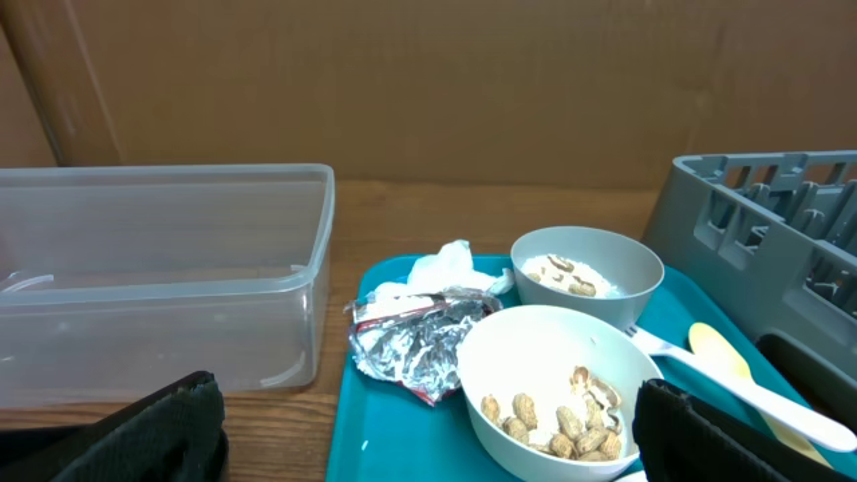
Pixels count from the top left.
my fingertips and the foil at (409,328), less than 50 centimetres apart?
yes
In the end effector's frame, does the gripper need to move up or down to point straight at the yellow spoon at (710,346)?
down
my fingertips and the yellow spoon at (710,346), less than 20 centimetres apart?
no
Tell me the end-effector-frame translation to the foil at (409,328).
1.4 centimetres left / 11.9 centimetres down / 17.9 centimetres forward
